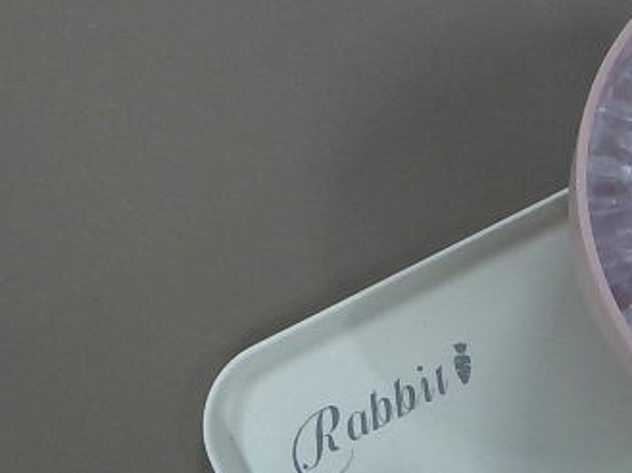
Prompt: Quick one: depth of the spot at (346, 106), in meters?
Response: 0.409

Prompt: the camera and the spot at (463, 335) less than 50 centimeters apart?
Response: Yes

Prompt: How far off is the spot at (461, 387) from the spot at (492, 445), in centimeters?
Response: 2.6

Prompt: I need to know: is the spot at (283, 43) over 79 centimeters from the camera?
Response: No

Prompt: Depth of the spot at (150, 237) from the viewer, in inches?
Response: 15.5

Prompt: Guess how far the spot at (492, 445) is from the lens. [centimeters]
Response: 37.1

